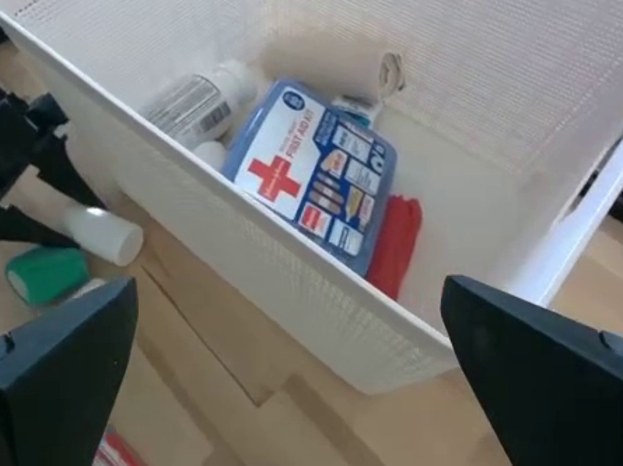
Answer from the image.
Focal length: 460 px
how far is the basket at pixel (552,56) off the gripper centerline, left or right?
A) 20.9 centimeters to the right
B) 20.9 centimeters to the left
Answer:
A)
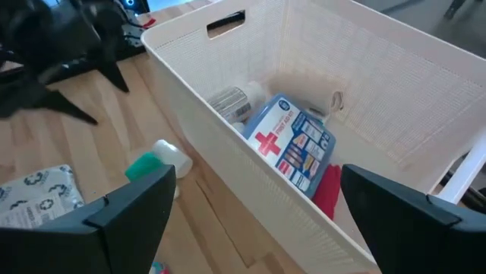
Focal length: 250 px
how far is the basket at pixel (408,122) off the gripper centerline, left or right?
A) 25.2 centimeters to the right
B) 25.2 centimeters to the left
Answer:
A)
